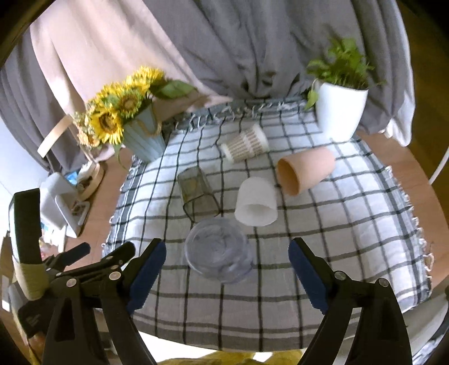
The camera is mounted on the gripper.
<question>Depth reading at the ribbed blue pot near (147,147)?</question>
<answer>around 45.3 cm</answer>
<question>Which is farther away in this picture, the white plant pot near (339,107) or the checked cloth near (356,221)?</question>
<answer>the white plant pot</answer>
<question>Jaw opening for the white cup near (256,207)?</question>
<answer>around 6.2 cm</answer>
